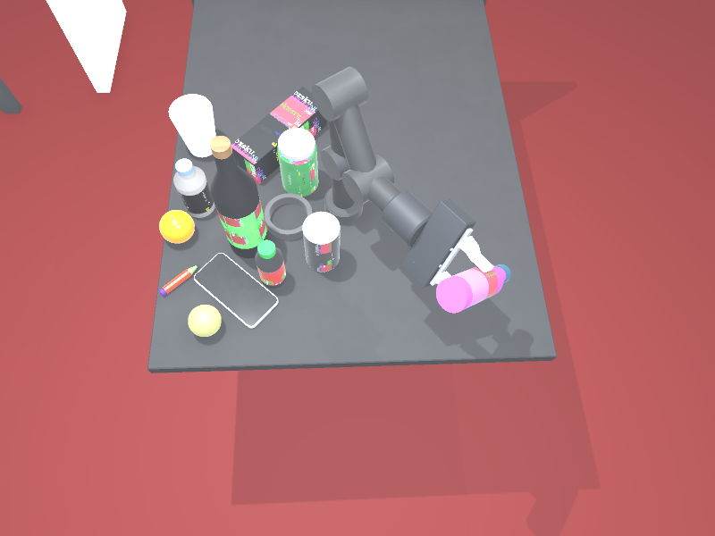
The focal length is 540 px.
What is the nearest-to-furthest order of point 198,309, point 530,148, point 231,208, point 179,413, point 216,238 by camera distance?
1. point 231,208
2. point 198,309
3. point 216,238
4. point 179,413
5. point 530,148

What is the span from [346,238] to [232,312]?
0.26 m

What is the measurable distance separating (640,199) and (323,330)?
1.58m

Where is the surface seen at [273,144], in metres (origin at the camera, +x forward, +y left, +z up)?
(1.073, 0.167, 0.248)

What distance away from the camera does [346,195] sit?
1012 mm

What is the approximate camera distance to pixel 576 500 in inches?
61.50

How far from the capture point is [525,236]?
1.09 m

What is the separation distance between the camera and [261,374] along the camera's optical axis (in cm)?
168.5

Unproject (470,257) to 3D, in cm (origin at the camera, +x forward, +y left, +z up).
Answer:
(77.5, -16.3, 1.5)

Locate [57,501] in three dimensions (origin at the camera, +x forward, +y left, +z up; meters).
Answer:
(1.509, 0.844, -0.658)

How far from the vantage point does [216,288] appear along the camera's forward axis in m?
1.00

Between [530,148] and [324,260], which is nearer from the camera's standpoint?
[324,260]

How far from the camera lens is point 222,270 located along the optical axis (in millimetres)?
1019

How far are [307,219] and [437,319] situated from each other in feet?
1.00

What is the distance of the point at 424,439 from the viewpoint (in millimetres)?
1619

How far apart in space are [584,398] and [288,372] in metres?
0.94

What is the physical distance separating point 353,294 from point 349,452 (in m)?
0.76

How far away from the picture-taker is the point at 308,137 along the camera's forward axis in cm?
100.3

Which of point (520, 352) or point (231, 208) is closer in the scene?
point (231, 208)

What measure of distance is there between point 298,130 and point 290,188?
12.1 cm

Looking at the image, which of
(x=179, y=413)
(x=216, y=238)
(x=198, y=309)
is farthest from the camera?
(x=179, y=413)

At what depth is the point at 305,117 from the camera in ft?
3.63
